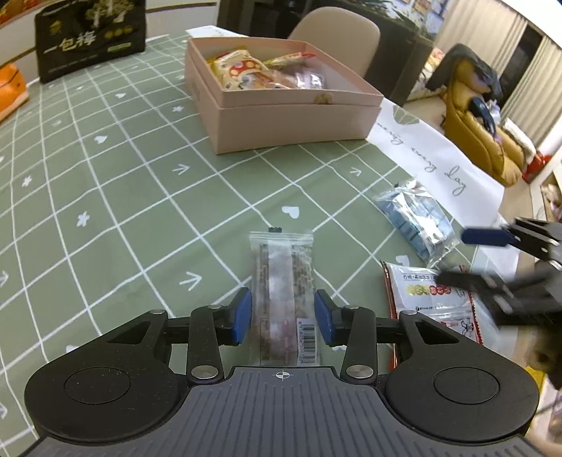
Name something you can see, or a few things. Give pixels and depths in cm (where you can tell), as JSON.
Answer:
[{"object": "white packet", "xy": [436, 302], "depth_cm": 17.5}, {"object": "orange bag", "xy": [11, 90]}]

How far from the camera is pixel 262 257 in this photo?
167mm

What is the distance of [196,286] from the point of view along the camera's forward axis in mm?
163

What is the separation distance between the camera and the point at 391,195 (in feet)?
0.788

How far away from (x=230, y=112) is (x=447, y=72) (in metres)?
1.981

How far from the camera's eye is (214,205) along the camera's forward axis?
20.3 cm

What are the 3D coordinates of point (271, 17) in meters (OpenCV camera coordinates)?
(-0.077, -1.739, 1.597)

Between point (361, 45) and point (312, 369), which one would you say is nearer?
point (312, 369)

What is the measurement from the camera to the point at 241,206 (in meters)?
0.208

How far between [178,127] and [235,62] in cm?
13.0

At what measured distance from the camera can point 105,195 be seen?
7.26 inches

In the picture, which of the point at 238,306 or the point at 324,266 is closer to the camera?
the point at 238,306

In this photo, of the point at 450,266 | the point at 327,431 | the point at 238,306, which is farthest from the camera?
the point at 450,266

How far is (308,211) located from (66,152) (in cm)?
26.0

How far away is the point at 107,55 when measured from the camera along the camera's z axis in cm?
33.1

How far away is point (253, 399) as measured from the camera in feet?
0.168

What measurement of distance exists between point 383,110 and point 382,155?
114mm

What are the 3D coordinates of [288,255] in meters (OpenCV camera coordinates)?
(0.005, 0.014, 0.168)
